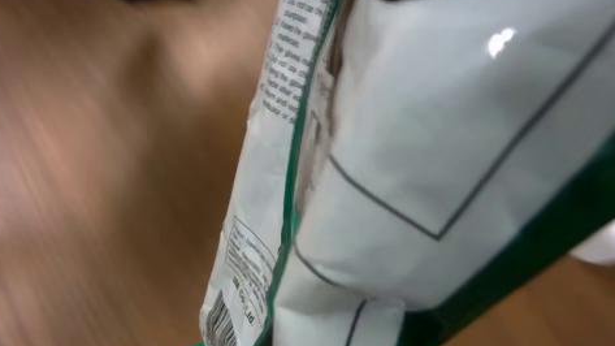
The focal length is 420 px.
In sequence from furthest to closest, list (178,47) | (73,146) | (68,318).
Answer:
(178,47) → (73,146) → (68,318)

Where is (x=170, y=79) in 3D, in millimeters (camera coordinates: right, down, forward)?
(-135, -92, 418)

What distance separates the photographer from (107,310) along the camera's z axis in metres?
0.365

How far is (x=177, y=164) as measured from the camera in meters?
0.398

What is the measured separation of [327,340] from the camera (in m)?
0.070

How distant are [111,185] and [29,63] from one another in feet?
0.506

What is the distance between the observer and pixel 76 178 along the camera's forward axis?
1.281 ft

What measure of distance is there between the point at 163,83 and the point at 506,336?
0.402m

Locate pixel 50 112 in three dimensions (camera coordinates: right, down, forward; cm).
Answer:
(-24.8, -5.8, 40.5)

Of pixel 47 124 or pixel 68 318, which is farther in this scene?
pixel 47 124

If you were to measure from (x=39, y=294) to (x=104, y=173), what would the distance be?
118 mm

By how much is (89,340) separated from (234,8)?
13.56 inches

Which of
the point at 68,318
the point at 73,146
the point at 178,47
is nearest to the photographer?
the point at 68,318

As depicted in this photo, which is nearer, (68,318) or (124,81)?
(68,318)

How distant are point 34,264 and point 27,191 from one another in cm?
6.7

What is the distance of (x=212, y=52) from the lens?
42.8cm

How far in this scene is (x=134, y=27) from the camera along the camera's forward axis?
430 mm

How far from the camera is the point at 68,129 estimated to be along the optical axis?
0.402m

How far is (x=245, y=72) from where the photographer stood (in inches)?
16.71

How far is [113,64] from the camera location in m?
0.419

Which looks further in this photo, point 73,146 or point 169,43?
point 169,43

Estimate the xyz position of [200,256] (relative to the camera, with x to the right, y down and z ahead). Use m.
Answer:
(-0.096, 0.075, 0.380)

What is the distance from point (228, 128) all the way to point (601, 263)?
1.244ft
